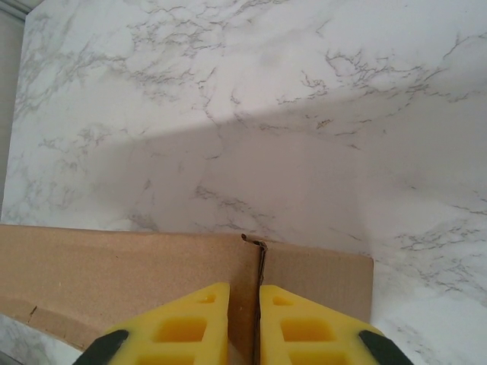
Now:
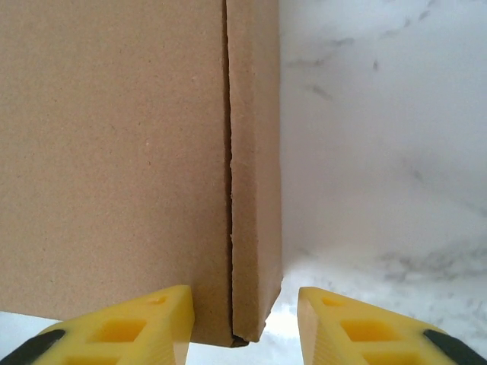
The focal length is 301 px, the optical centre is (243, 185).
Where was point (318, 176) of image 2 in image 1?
[358, 192]
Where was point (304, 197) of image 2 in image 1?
[351, 204]
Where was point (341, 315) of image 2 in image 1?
on the gripper
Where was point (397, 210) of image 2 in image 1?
[404, 208]
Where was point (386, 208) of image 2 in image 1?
[398, 208]
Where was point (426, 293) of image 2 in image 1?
[426, 256]
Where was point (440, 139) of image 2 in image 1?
[424, 167]
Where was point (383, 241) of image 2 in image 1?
[398, 227]
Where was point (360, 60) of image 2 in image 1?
[376, 129]
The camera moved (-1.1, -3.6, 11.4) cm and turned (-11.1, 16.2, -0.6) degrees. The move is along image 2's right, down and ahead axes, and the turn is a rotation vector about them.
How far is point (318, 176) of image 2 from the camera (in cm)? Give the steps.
In image 1: (358, 192)
Lens distortion: small
With the camera's turn undone = (358, 192) rotated by (11.1, -16.2, 0.6) degrees = (269, 135)
Parallax in x = 269 − 318 = -49 px
Pixels from centre = 269 − 243 = 26 px
Depth = (focal length × move right − pixels from centre × move ahead) ÷ parallax = (301 × (-1.1) − 26 × 11.4) ÷ (-49) = (-331.1 − 296.4) ÷ (-49) = -627.5 ÷ (-49) = 12.8 cm
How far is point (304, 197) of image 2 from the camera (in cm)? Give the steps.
In image 1: (351, 204)
Lens distortion: small
With the camera's turn undone = (351, 204) rotated by (11.1, -16.2, 0.6) degrees = (262, 146)
Parallax in y = 146 − 197 = -51 px
Pixels from centre = 146 − 185 = -39 px
Depth = (focal length × move down − pixels from centre × move ahead) ÷ parallax = (301 × (-3.6) − (-39) × 11.4) ÷ (-51) = (-1083.6 − (-444.6)) ÷ (-51) = -639 ÷ (-51) = 12.5 cm
